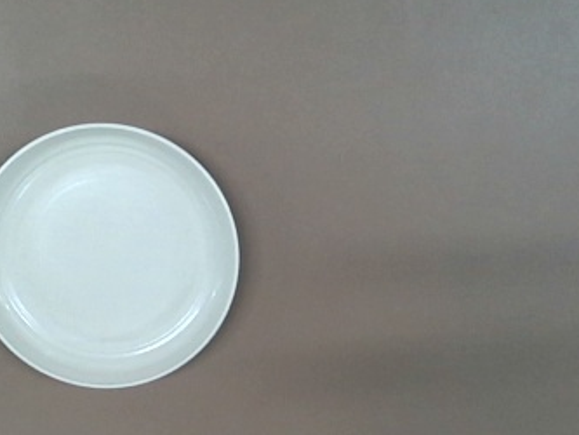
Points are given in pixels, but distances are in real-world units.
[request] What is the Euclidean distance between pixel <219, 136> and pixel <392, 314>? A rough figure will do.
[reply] 19 centimeters.
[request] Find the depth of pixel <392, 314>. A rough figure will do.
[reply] 55 centimeters.
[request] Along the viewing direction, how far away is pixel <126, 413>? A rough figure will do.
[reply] 52 centimeters.
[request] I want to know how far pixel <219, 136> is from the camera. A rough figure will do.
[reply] 51 centimeters.
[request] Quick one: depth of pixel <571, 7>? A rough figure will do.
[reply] 54 centimeters.
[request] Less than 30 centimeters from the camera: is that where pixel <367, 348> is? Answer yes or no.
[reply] No.
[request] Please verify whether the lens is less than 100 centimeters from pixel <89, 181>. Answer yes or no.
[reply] Yes.
